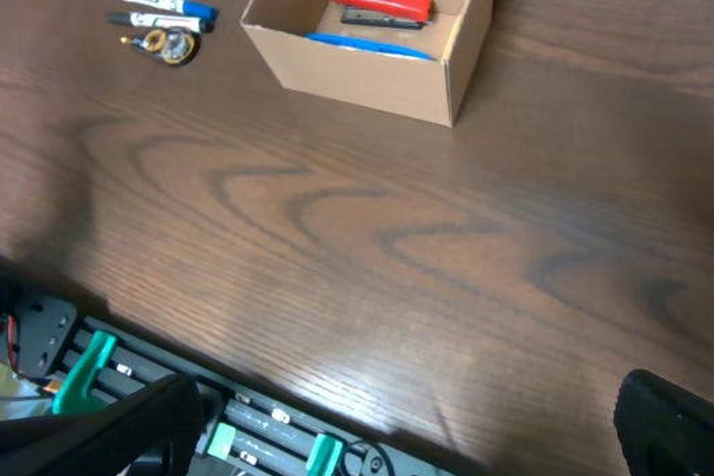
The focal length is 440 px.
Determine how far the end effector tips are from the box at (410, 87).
34.1 centimetres
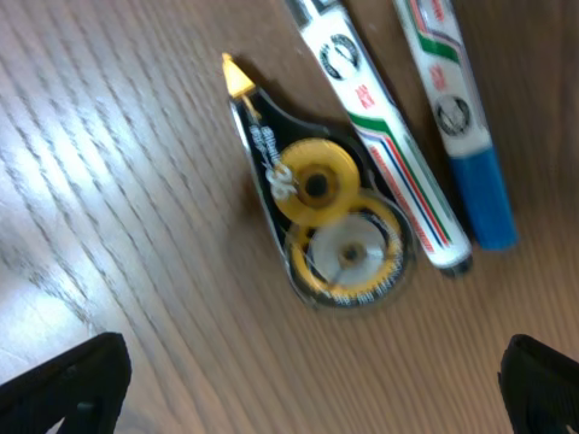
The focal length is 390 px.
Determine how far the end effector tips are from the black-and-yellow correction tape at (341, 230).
5.1 centimetres
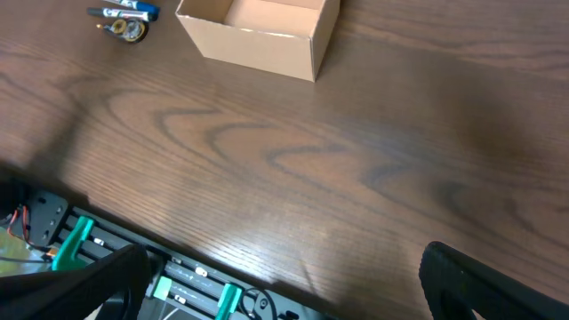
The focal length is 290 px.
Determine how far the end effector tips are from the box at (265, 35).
32.3 centimetres
